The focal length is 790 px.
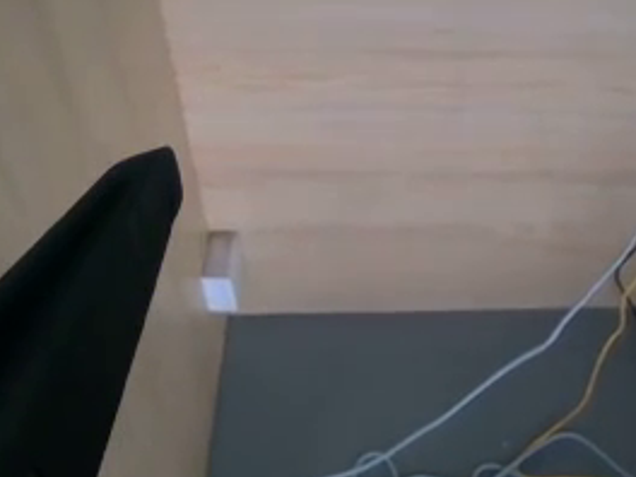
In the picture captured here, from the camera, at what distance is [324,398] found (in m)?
1.209

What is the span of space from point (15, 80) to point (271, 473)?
30.04 inches

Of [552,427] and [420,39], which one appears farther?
[552,427]

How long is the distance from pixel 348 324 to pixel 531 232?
331 mm

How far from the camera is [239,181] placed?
1068mm

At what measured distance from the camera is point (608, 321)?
4.104ft

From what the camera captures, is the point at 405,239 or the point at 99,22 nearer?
the point at 99,22

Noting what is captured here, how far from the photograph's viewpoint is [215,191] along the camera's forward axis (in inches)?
42.52

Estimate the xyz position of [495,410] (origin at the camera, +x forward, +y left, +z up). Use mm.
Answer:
(1181, -266, -257)

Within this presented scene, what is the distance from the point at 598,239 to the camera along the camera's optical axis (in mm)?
1143

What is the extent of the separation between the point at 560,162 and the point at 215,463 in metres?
0.630

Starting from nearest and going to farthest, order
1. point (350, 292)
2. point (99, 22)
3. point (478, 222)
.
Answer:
point (99, 22), point (478, 222), point (350, 292)

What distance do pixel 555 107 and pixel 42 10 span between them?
618mm

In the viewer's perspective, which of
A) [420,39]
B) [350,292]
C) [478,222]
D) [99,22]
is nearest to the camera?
[99,22]

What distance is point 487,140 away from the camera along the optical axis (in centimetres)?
100.2

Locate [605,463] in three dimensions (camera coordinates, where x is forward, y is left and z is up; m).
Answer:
(1.123, -0.416, -0.326)

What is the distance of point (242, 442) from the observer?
1173mm

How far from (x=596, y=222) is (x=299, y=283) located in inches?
17.72

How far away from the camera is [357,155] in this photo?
102.6 cm

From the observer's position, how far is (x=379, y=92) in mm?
948

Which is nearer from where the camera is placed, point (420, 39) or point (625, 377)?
point (420, 39)

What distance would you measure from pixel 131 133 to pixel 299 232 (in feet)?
1.373

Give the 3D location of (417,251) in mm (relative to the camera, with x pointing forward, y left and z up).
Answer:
(1173, -149, -19)
